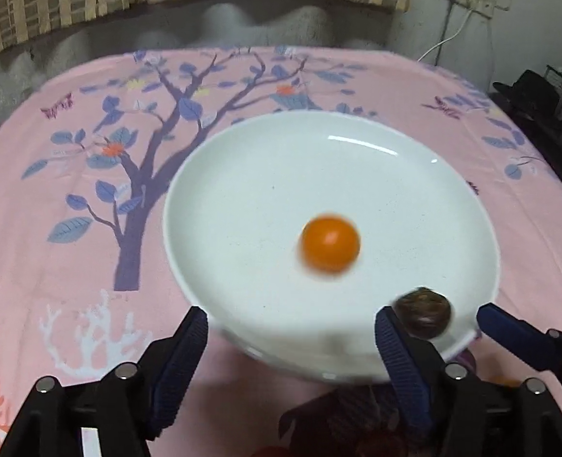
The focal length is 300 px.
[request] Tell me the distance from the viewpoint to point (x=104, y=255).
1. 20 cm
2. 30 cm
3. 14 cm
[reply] 1
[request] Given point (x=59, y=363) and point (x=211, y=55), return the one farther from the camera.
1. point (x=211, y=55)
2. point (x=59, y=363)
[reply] 1
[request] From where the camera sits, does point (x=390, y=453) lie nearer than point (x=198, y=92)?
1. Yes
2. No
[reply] 1
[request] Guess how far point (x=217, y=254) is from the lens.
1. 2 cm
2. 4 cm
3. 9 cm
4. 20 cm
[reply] 4
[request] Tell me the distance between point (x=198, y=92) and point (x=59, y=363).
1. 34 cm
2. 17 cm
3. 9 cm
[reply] 1
